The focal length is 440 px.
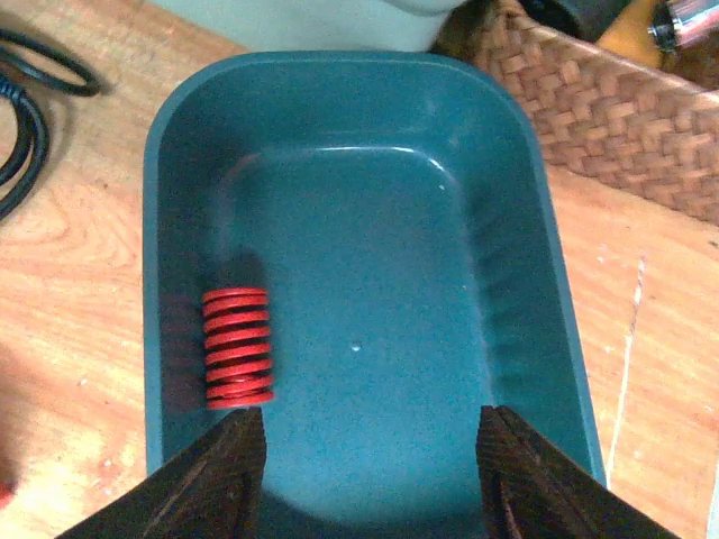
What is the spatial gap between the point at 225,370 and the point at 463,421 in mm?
121

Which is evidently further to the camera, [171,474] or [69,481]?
[69,481]

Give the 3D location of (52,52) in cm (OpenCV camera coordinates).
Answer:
(-16.2, -11.5, 22.3)

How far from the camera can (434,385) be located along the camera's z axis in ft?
0.743

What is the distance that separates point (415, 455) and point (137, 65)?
0.257m

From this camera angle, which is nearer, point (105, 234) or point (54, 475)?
point (54, 475)

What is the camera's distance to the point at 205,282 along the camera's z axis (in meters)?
0.209

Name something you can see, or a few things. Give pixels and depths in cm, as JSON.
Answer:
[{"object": "wicker basket", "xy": [629, 124], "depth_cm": 21.0}, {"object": "large spring", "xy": [238, 348], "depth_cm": 19.2}, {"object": "teal bin", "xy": [528, 202], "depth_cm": 19.4}]

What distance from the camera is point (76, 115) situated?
23.0 centimetres

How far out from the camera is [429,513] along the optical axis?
21.3cm

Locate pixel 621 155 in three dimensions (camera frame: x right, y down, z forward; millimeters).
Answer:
(136, -64, 232)

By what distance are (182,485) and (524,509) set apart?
0.051 m

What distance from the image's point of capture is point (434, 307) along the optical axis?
0.235 m

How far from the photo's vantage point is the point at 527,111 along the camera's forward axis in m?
0.225

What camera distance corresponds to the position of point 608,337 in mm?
251

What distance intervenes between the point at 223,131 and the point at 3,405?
0.161 m

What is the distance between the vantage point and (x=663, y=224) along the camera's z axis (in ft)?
0.893
